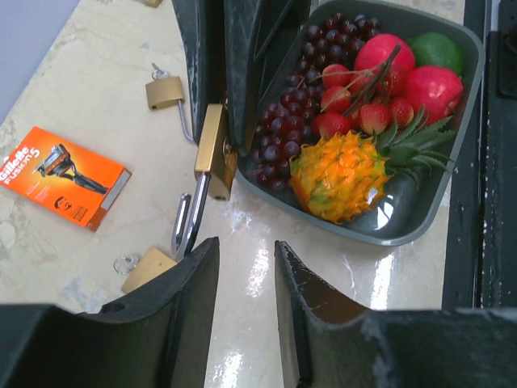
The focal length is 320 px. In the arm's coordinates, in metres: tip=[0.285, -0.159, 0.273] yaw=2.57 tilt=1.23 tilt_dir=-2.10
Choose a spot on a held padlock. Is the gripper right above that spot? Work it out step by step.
Held padlock: at (212, 148)
Going straight down, the gripper lands at: (282, 295)
Offset right in the picture ≈ -0.009 m
Offset up in the picture ≈ 0.032 m
Picture right, in the arm's axes = (cos(yaw), sin(yaw)) = (cos(2.57), sin(2.57)) = (-0.841, 0.541)
Picture up, in the arm's axes = (-sin(yaw), cos(yaw)) = (-0.541, -0.841)
Move = offset right * picture right + offset up * picture up = -0.009 * (-0.841, 0.541) + 0.032 * (-0.541, -0.841) = (-0.010, -0.032) m
New position = tip + move = (0.285, -0.159) + (-0.010, -0.032) = (0.275, -0.191) m
Distance to move = sqrt((-0.010)^2 + (-0.032)^2) = 0.034 m
Lined up (within 0.02 m)? 0.034 >= 0.02, so no
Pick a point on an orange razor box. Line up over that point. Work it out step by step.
Orange razor box: at (65, 186)
Going straight down, the gripper lands at: (282, 295)
Offset right in the picture ≈ -0.298 m
Offset up in the picture ≈ 0.147 m
Picture right, in the arm's axes = (cos(yaw), sin(yaw)) = (cos(2.57), sin(2.57)) = (-0.841, 0.541)
Picture up, in the arm's axes = (-sin(yaw), cos(yaw)) = (-0.541, -0.841)
Move = offset right * picture right + offset up * picture up = -0.298 * (-0.841, 0.541) + 0.147 * (-0.541, -0.841) = (0.171, -0.285) m
New position = tip + move = (0.285, -0.159) + (0.171, -0.285) = (0.456, -0.444) m
Distance to move = sqrt(0.171^2 + (-0.285)^2) = 0.332 m
Lined up before the move (within 0.02 m)? 0.332 >= 0.02, so no
